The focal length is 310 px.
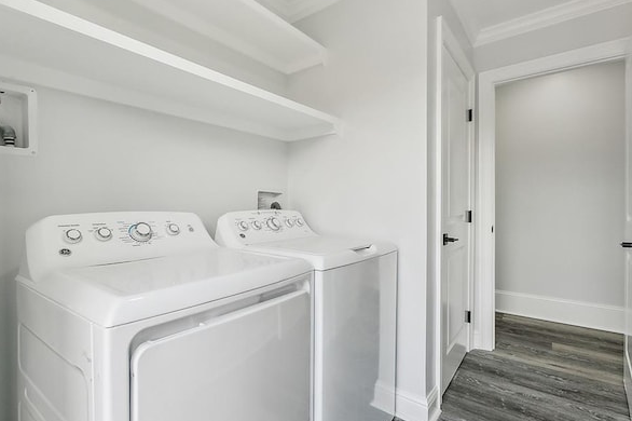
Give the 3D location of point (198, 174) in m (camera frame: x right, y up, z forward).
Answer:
(-0.62, 0.19, 1.63)

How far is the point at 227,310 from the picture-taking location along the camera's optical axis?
86 centimetres

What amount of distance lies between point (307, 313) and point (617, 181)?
10.6 ft

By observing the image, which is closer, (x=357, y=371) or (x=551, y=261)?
(x=357, y=371)

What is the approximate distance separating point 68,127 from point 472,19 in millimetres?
2481

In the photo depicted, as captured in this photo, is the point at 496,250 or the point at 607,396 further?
the point at 496,250

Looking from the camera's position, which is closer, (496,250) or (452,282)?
(452,282)

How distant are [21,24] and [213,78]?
55 cm

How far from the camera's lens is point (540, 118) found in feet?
10.3

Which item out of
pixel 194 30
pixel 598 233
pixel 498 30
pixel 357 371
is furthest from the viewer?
pixel 598 233

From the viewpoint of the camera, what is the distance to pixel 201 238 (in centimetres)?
133

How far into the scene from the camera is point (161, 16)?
1435 millimetres

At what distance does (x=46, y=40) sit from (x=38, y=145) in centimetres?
37

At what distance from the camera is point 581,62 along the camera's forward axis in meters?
2.09

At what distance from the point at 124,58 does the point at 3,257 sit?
0.78m

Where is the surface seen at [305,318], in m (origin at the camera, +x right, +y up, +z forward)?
(-0.04, -0.37, 1.09)

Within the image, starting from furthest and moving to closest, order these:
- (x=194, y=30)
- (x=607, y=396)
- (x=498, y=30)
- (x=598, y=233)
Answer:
1. (x=598, y=233)
2. (x=498, y=30)
3. (x=607, y=396)
4. (x=194, y=30)

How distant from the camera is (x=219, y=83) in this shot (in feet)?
4.00

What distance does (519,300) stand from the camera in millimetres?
3227

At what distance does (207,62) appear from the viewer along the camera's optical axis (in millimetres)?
1656

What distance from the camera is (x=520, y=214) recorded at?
3.26 metres

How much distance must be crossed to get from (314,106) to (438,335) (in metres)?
1.52

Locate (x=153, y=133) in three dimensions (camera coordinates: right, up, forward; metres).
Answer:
(-0.75, 0.36, 1.42)
